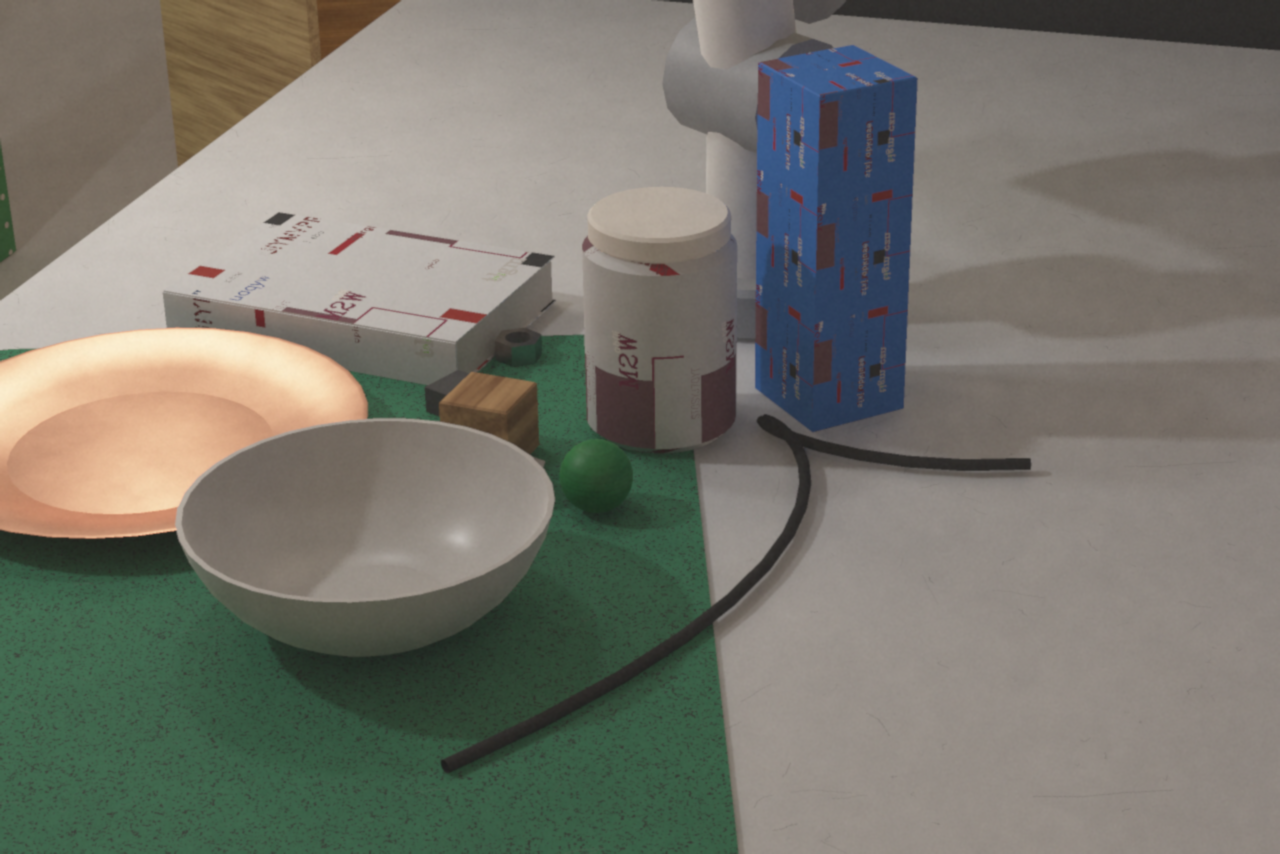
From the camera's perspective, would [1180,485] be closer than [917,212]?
Yes

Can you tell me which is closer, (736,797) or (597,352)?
(736,797)

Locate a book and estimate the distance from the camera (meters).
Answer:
(366, 295), 1.470 meters

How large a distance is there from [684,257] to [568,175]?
46.8cm

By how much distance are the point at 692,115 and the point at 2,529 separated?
1.610 ft

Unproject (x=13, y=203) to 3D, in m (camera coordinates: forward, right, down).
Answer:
(3.347, -0.885, -0.316)

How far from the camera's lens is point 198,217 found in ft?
5.510

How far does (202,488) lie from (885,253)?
410mm

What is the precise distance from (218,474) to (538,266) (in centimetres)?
35.6

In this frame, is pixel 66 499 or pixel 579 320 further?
pixel 579 320

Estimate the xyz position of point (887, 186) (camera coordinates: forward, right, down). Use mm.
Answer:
(1325, 138, -134)

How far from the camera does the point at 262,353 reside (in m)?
1.433

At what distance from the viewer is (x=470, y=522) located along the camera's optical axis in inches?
48.62

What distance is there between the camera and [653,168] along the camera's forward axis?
1.754 m

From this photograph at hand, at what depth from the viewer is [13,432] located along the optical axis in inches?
53.85

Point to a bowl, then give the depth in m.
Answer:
(366, 532), 1.246 m

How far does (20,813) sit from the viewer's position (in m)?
1.051

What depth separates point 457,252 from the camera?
5.015 ft

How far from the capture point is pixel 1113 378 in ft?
4.693
